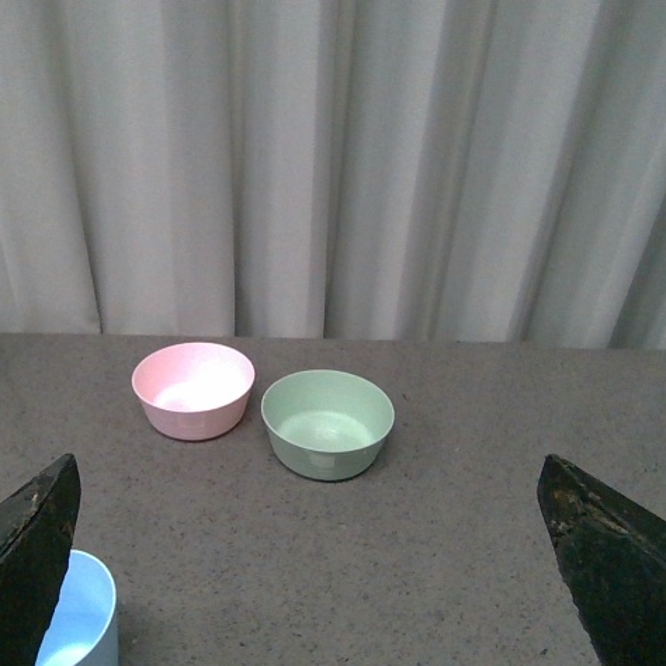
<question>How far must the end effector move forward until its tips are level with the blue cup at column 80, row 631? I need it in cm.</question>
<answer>Something like 14 cm.</answer>
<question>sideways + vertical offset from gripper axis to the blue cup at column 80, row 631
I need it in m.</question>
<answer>Move the gripper 0.12 m left and 0.27 m down.</answer>
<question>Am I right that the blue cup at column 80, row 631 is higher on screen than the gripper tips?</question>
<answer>No.</answer>
